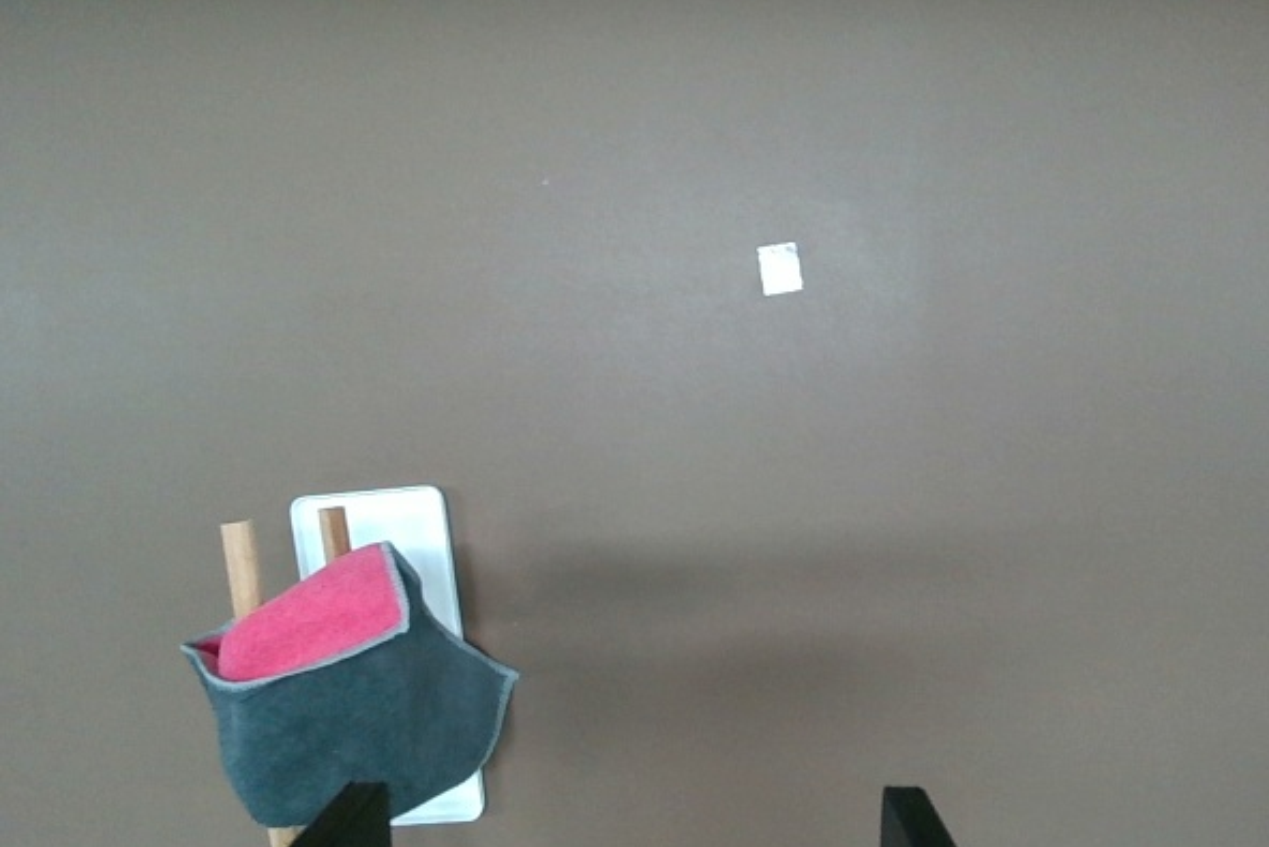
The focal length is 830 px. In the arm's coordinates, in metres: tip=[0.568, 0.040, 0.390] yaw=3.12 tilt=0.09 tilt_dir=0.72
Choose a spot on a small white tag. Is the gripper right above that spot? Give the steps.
Small white tag: at (779, 262)
Spot straight below the gripper: (716, 493)
Gap right in the picture ≈ 0.043 m
Gap up in the picture ≈ 0.149 m
Picture right, in the arm's axes = (cos(yaw), sin(yaw)) = (cos(3.12), sin(3.12)) = (-1.000, 0.022)
Picture up, in the arm's axes = (-sin(yaw), cos(yaw)) = (-0.022, -1.000)
Move = gap right * picture right + gap up * picture up = 0.043 * (-1.000, 0.022) + 0.149 * (-0.022, -1.000) = (-0.046, -0.148) m
Target = tip + move = (0.568, 0.040) + (-0.046, -0.148) = (0.522, -0.108) m
Distance to move = sqrt((-0.046)^2 + (-0.148)^2) = 0.155 m
Lined up (within 0.02 m)? 0.155 >= 0.02, so no
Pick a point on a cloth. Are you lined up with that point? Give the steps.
Cloth: at (335, 687)
Spot straight below the gripper: (716, 493)
Gap right in the picture ≈ -0.204 m
Gap up in the picture ≈ -0.085 m
Picture right, in the arm's axes = (cos(yaw), sin(yaw)) = (cos(3.12), sin(3.12)) = (-1.000, 0.022)
Picture up, in the arm's axes = (-sin(yaw), cos(yaw)) = (-0.022, -1.000)
Move = gap right * picture right + gap up * picture up = -0.204 * (-1.000, 0.022) + (-0.085) * (-0.022, -1.000) = (0.206, 0.081) m
Target = tip + move = (0.568, 0.040) + (0.206, 0.081) = (0.774, 0.121) m
Distance to move = sqrt(0.206^2 + 0.081^2) = 0.221 m
Lined up (within 0.02 m)? 0.221 >= 0.02, so no
